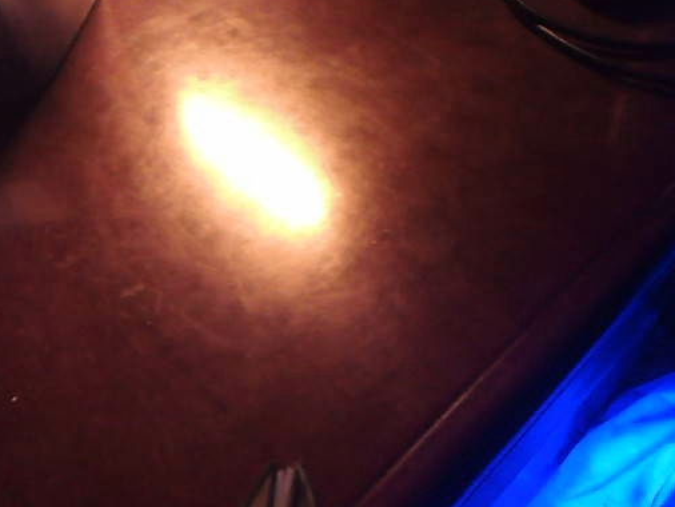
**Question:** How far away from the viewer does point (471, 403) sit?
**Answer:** Approximately 0.180 metres

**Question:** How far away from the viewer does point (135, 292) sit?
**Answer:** Approximately 0.220 metres

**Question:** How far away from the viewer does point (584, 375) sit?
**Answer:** Approximately 0.199 metres

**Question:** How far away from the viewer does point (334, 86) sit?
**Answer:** Approximately 0.298 metres

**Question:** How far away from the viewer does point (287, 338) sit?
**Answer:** Approximately 0.201 metres

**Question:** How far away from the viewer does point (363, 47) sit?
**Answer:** Approximately 0.320 metres

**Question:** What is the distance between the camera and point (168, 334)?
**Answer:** Approximately 0.206 metres

